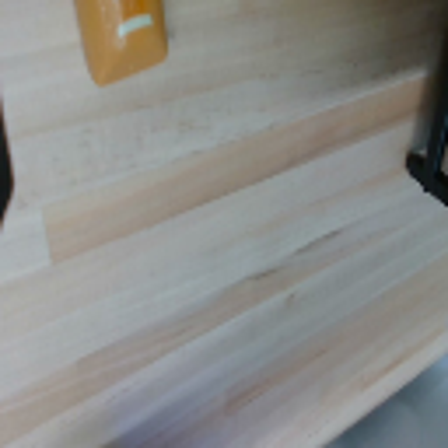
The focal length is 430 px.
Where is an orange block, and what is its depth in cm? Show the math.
Location: (120, 36)
Opposite edges: (85, 42), (166, 42)
Span in the image = 166 − 85 = 81 px
Actual span ≈ 4.5 cm
Depth = focal length × actual span / span in the image = 430 × 4.5 / 81 = 23.9 cm
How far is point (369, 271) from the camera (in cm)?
50.8
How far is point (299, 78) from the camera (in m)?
0.351
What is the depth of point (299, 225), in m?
0.414
